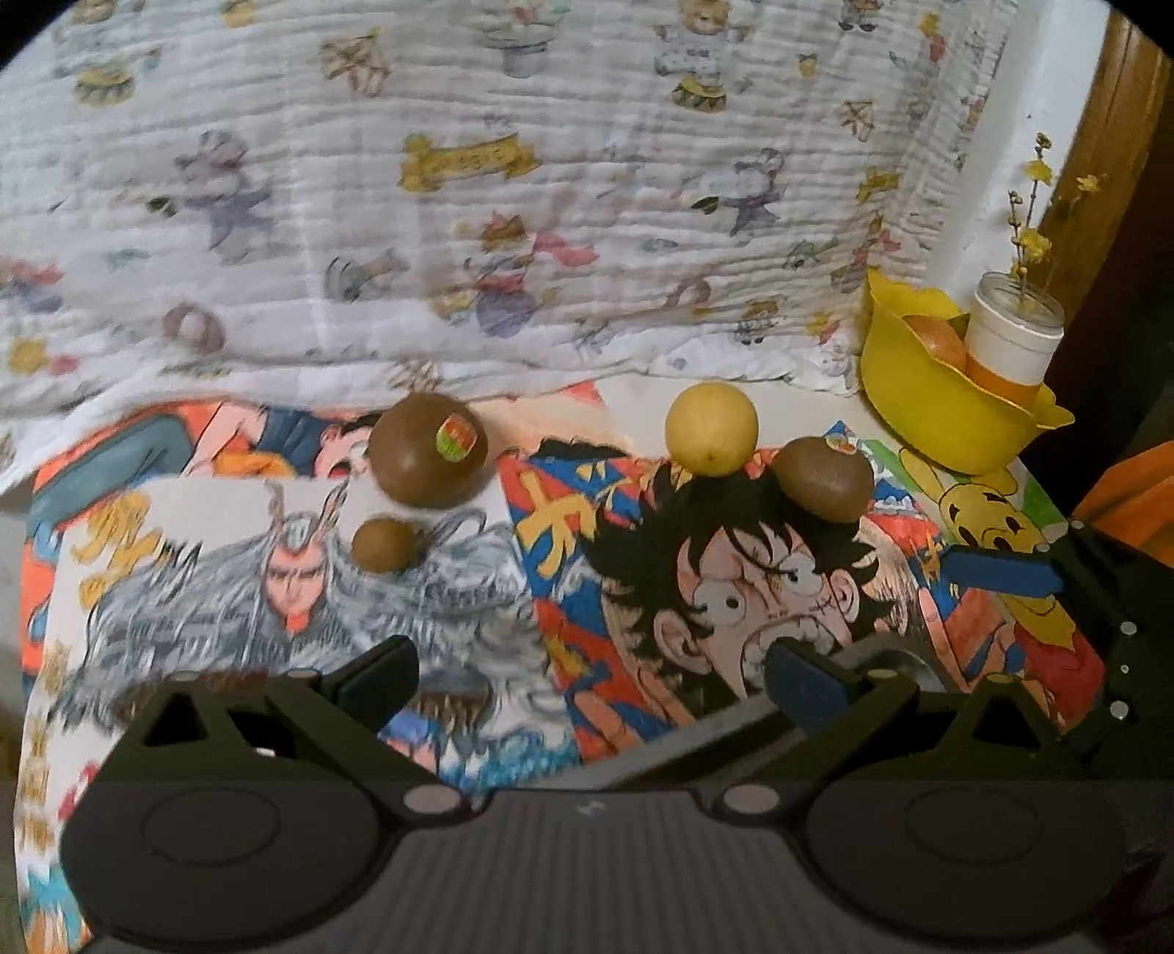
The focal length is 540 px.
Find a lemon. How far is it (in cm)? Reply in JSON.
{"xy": [709, 430], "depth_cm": 29.5}
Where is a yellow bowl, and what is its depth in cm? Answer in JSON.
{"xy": [946, 412], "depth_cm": 34.3}
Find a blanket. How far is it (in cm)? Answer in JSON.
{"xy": [513, 184], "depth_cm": 24.4}
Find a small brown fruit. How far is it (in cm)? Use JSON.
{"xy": [383, 545], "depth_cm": 22.7}
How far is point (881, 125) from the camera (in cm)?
27.2
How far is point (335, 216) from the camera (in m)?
0.218
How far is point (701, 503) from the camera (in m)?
0.308
